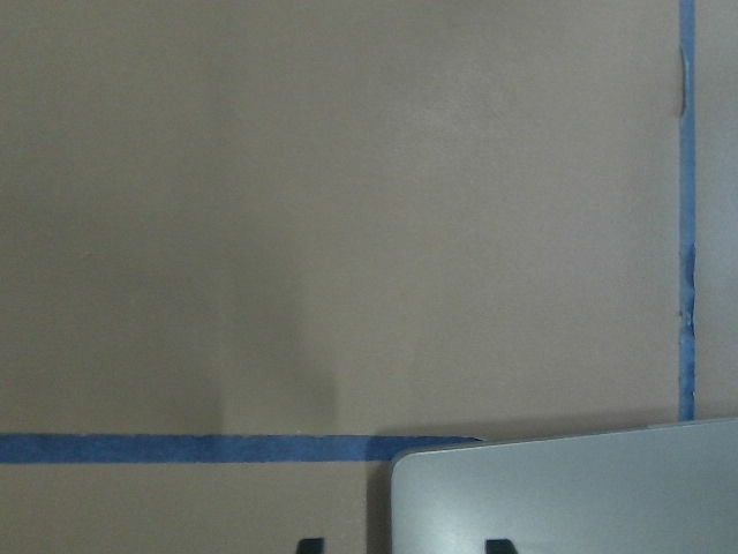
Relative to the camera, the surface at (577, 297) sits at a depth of 24.5 cm.
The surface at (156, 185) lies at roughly 19.3 cm from the camera.
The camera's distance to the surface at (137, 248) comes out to 19.0 cm.
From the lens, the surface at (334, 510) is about 20.6 cm away.
